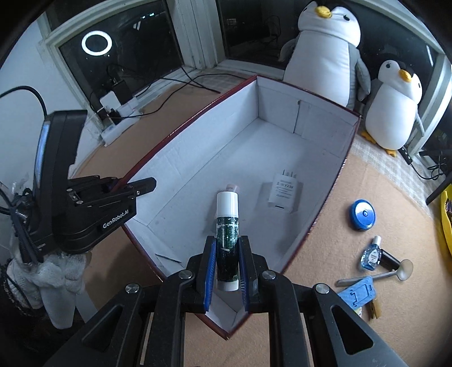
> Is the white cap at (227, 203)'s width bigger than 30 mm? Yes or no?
no
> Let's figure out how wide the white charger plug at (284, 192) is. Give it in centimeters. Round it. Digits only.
4
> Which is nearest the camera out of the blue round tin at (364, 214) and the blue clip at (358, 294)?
blue clip
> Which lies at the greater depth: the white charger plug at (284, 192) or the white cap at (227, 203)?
white charger plug
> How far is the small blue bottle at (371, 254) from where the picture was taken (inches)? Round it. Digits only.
7
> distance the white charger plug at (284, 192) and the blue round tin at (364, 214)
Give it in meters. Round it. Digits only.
0.14
